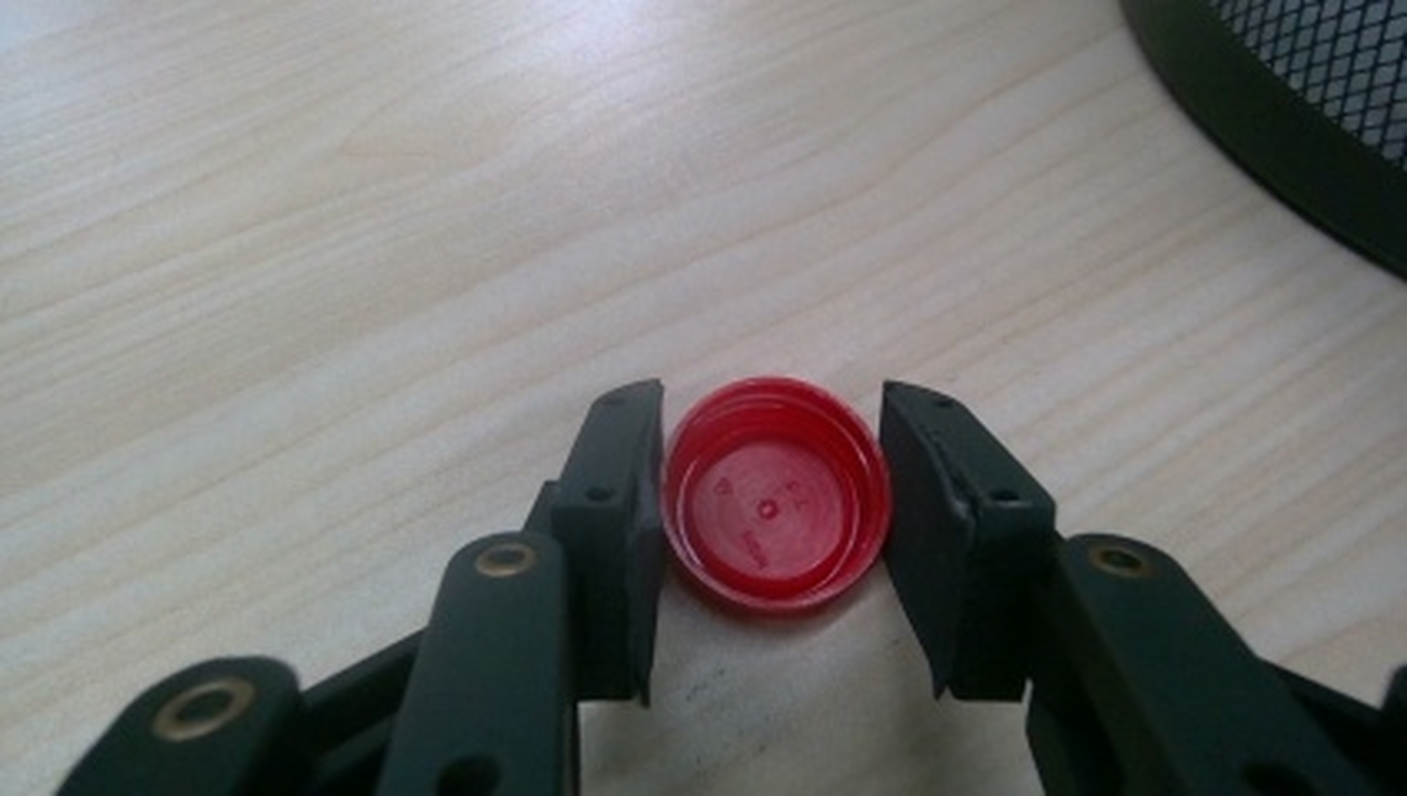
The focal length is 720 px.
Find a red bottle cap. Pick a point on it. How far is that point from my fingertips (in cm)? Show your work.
Where the fingertips would meet: pixel (769, 439), depth ~ 11.2 cm
Red bottle cap: pixel (774, 495), depth ~ 9.2 cm
Forward = object depth - fingertip depth = 9.2 - 11.2 = -2.0 cm
Right of the fingertips ~ -0.1 cm
Down from the fingertips ~ 0.6 cm
Total distance = sqrt(forward**2 + right**2 + down**2) = sqrt((-2.0)**2 + (-0.1)**2 + 0.6**2) = 2.1 cm
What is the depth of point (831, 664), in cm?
10.2
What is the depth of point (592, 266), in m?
0.130
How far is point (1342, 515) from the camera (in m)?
0.113
